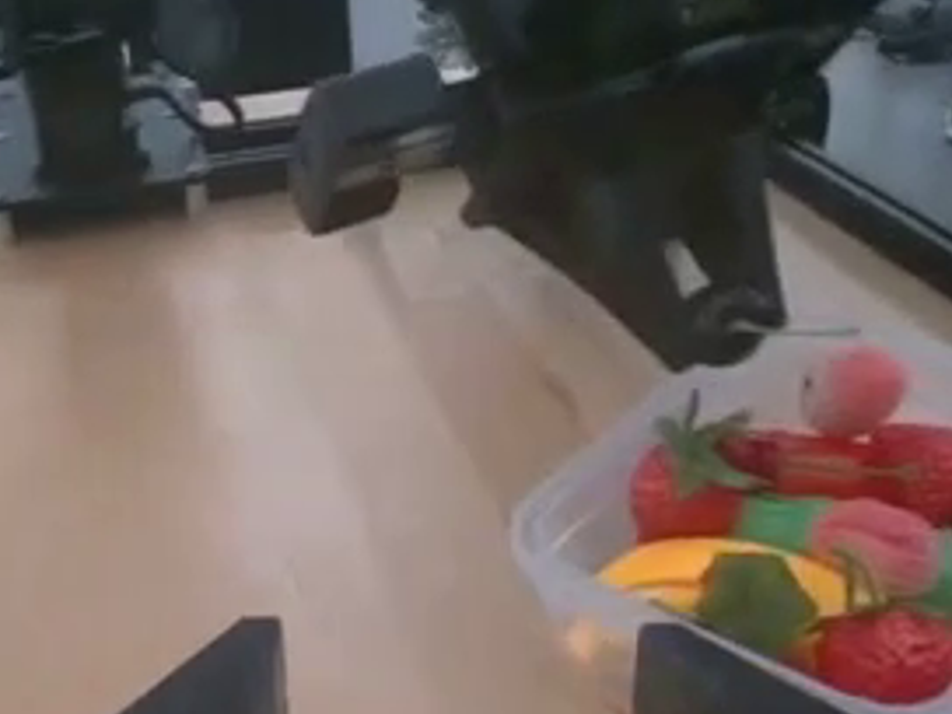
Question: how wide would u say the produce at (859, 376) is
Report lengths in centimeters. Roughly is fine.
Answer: 3 cm

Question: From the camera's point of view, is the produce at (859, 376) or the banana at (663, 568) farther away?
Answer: the produce

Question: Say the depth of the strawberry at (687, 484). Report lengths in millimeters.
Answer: 327 mm

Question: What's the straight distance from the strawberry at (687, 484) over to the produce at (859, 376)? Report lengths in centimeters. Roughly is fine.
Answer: 8 cm

